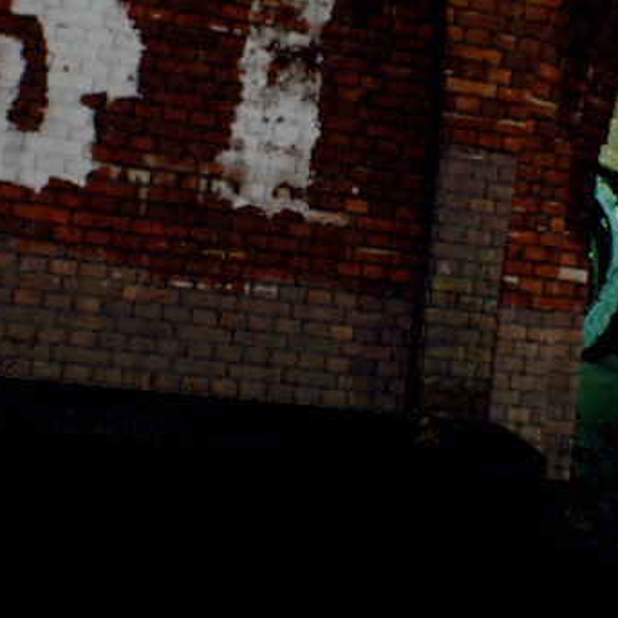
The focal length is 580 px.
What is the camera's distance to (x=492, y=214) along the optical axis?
323 centimetres

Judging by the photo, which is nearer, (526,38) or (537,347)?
(526,38)

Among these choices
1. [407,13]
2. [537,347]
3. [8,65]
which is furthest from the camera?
[537,347]

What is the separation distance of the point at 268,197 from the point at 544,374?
1.91m

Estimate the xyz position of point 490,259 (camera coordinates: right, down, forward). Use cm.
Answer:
(103, -29, 327)

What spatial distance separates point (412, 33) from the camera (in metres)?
3.23

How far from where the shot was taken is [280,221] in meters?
3.28

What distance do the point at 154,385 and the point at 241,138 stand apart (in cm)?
145

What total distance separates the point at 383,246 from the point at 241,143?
102 cm

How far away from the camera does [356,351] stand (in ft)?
11.3

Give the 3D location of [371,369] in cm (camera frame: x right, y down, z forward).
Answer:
(36, 33, 346)

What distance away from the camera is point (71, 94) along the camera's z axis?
3.03 m

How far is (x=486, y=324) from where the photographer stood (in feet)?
10.9

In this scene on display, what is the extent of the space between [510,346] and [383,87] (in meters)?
1.68

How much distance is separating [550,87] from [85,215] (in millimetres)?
2778

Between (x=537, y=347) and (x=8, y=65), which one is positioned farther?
(x=537, y=347)

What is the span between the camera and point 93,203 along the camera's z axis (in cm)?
312

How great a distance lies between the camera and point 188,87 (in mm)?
3103

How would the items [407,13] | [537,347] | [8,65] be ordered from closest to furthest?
[8,65]
[407,13]
[537,347]

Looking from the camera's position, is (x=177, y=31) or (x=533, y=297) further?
(x=533, y=297)

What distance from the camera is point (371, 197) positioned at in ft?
10.9

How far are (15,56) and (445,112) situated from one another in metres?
2.39

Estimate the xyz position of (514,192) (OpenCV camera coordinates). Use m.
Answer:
(1.21, -0.69, 3.34)
